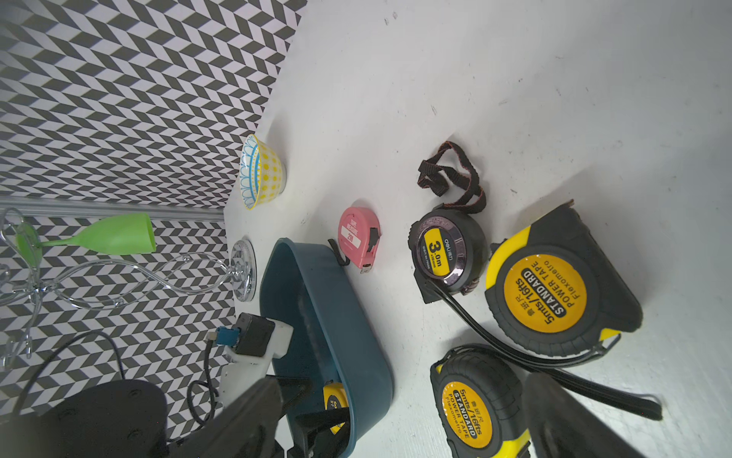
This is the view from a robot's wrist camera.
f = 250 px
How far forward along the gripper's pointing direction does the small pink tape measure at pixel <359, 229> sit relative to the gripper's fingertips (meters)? 0.187
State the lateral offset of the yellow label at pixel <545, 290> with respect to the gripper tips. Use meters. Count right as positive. +0.085
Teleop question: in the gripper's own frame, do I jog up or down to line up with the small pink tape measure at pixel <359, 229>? down
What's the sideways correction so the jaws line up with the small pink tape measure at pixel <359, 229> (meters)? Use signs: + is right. -0.028
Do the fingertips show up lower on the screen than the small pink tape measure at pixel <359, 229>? yes
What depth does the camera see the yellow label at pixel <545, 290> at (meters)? 0.140
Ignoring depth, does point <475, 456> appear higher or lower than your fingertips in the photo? lower
